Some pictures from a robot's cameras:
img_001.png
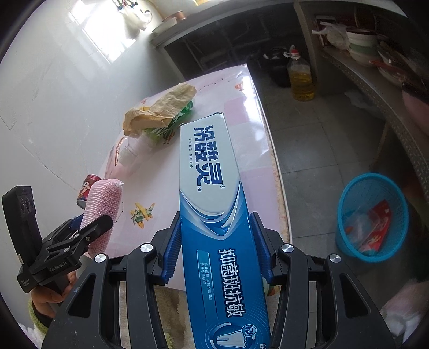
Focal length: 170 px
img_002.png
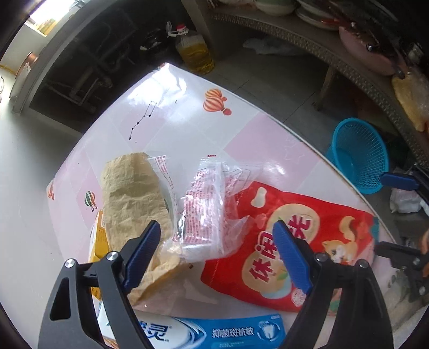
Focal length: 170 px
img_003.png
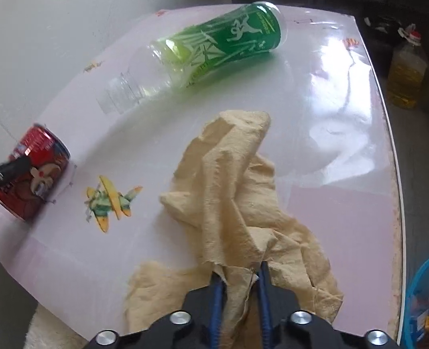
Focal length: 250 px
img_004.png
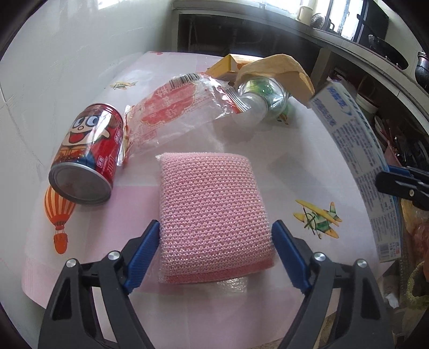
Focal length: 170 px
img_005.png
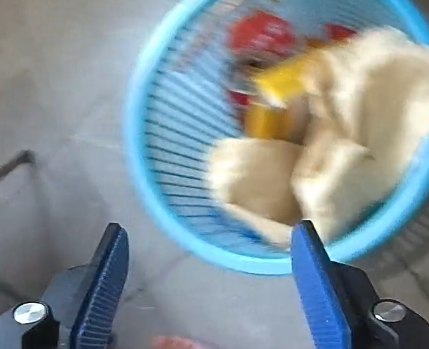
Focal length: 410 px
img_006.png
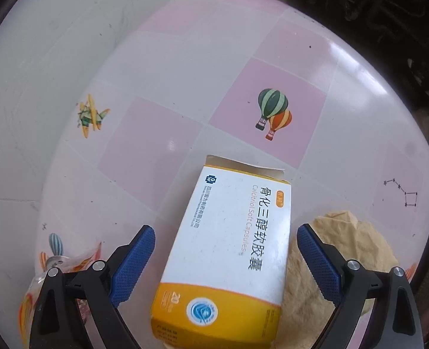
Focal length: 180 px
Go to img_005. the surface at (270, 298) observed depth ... 47.5 cm.
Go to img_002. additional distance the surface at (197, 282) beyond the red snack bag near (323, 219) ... 4.7 cm.
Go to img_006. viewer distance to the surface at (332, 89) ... 13.5 cm.
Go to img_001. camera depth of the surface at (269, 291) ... 11.6 cm.
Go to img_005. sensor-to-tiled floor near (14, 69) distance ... 80.6 cm.
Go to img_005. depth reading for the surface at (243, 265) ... 28.4 cm.
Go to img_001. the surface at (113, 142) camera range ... 54.4 cm.
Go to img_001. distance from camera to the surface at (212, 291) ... 7.3 cm.
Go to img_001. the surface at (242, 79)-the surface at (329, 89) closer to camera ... The surface at (242, 79).
